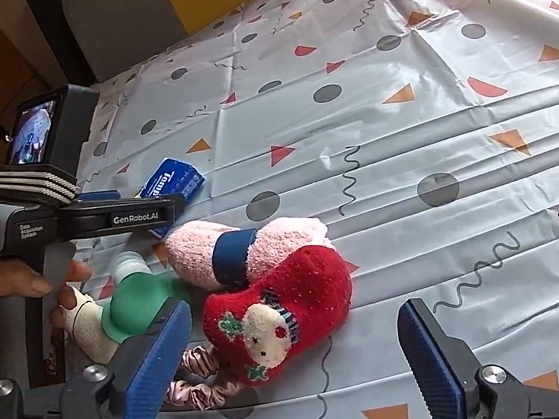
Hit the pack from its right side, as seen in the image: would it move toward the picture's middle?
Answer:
No
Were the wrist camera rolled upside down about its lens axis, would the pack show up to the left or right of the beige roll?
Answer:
Left
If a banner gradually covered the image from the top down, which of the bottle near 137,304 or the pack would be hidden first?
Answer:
The pack
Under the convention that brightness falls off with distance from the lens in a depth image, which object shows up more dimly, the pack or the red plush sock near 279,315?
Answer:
The pack
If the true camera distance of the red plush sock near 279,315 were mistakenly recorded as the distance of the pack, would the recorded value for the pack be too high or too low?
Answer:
Too low
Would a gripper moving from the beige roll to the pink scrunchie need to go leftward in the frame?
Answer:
No
